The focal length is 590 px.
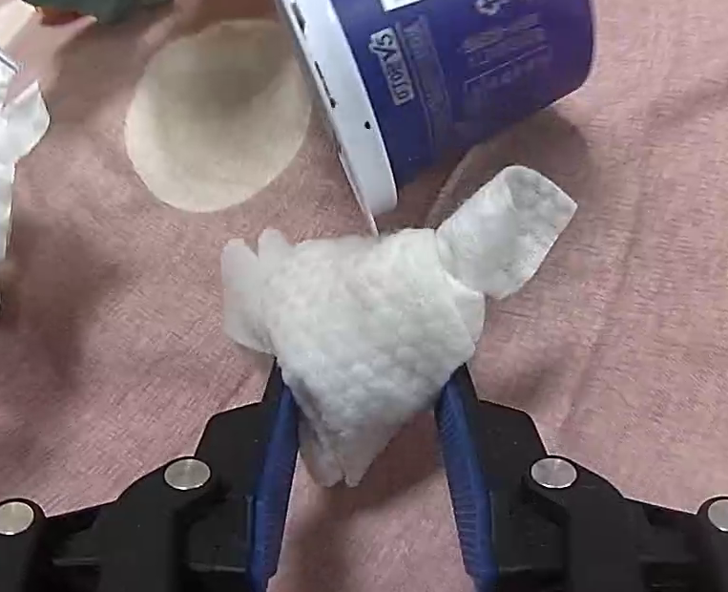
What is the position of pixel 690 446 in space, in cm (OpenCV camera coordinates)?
(6.5, 3.2, 10.4)

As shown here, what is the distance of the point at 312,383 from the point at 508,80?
0.07m

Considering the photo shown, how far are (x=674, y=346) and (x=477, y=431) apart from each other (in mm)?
53

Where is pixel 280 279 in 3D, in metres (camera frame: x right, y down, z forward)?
(-0.016, -0.003, 0.115)

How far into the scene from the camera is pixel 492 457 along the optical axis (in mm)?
88

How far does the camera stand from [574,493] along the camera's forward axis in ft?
0.25

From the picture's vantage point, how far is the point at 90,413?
0.507 ft

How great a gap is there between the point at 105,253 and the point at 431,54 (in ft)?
0.43

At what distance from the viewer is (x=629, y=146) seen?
5.18 inches

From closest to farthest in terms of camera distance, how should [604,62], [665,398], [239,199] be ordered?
[665,398] < [604,62] < [239,199]

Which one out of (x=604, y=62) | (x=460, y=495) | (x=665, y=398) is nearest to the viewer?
(x=460, y=495)

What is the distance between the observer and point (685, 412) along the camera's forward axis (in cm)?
10.7

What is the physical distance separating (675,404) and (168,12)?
8.50 inches

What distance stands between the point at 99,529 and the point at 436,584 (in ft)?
0.23

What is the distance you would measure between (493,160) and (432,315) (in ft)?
0.20

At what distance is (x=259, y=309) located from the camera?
118 millimetres

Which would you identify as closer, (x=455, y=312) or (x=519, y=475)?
(x=519, y=475)

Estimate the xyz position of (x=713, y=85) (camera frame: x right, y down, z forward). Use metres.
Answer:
(0.090, -0.051, 0.124)

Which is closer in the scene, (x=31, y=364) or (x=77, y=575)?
(x=77, y=575)

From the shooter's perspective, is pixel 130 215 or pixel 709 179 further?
pixel 130 215

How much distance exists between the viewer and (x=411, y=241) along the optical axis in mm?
110

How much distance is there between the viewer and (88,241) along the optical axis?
0.18 m

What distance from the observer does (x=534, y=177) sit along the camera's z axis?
0.11 m
